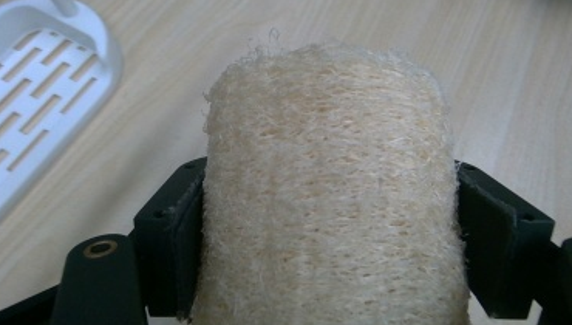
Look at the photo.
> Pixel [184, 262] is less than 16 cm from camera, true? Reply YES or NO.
YES
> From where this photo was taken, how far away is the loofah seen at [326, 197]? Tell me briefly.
Close to 5.3 cm.
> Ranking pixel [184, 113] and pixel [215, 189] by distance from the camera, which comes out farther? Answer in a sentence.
That would be pixel [184, 113].
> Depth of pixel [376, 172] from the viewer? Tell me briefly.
5.4 cm or so.
